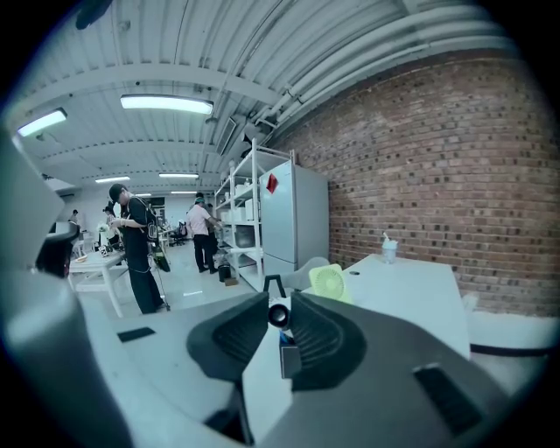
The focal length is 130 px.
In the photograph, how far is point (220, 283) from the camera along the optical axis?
2.037 meters

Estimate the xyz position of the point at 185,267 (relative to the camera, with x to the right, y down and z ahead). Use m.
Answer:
(-2.267, 0.981, 2.687)

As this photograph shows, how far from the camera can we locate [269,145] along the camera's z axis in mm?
2318

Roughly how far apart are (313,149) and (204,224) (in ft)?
7.547

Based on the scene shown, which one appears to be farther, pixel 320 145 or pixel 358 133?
pixel 320 145

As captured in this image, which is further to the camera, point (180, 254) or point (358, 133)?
point (180, 254)

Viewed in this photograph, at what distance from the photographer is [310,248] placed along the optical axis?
1.182 m

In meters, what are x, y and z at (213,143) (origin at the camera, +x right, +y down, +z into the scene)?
(-1.596, -1.940, 2.608)

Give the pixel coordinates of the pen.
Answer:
(277, 312)

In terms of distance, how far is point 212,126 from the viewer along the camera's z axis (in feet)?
6.697

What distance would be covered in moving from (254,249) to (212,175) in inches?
154.65

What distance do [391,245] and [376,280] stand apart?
0.323 metres

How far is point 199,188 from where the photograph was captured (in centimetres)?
446.0

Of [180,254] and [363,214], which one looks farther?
[180,254]

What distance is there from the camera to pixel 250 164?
69.80 inches

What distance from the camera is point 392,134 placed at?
0.813 metres

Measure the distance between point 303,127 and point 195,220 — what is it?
8.012ft

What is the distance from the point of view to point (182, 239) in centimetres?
500.8
